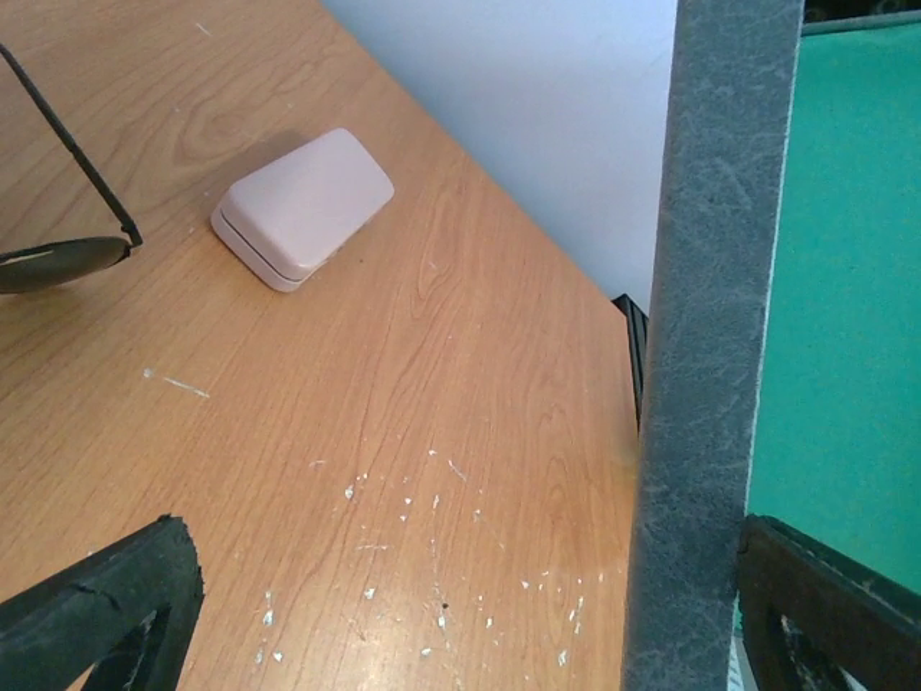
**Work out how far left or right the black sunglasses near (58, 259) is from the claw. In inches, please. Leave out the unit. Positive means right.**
-6.5

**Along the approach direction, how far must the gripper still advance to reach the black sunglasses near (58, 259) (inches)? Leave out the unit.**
5.8

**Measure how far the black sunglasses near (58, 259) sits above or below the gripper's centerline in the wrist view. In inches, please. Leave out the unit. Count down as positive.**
-0.4

